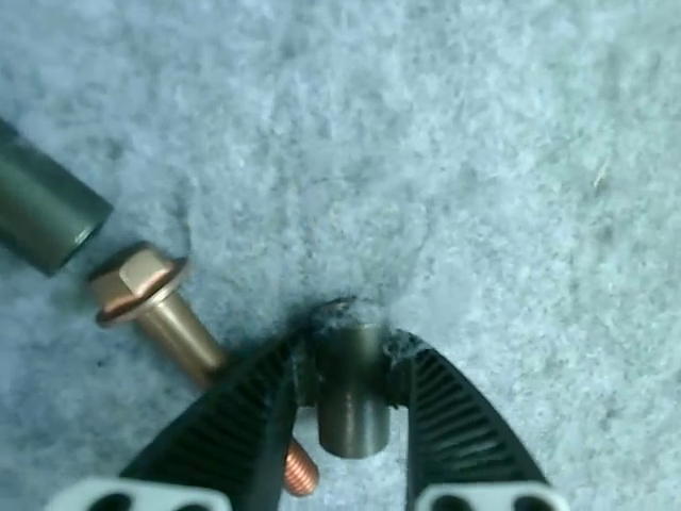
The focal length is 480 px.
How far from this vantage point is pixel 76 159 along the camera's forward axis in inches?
3.77

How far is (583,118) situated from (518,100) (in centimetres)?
2.0

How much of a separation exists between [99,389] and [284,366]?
43 millimetres

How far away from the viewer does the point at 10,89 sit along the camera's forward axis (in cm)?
9.0

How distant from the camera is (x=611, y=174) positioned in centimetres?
13.0

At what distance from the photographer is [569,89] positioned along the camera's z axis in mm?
120

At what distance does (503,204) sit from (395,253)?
1.23 inches

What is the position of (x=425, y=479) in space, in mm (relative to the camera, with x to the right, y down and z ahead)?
(12, 37, 79)

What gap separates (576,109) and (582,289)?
0.050 m

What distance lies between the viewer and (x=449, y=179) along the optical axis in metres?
0.118

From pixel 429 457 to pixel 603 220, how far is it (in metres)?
0.087

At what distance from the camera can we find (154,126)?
98mm

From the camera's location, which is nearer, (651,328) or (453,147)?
(453,147)

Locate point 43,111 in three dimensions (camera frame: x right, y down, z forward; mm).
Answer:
(-60, -28, 92)

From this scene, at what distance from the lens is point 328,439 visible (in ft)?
0.365

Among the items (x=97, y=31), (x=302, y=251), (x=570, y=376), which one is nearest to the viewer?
(x=97, y=31)

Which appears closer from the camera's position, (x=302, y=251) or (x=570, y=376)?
(x=302, y=251)

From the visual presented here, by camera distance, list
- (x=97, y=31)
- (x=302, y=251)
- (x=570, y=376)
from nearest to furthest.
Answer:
1. (x=97, y=31)
2. (x=302, y=251)
3. (x=570, y=376)

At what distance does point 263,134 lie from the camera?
0.104 m

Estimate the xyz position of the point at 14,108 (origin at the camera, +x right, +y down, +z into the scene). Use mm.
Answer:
(-64, -28, 91)

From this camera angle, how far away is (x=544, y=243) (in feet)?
0.425

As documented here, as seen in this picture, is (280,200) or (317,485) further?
(317,485)

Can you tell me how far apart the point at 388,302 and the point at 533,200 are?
46 millimetres
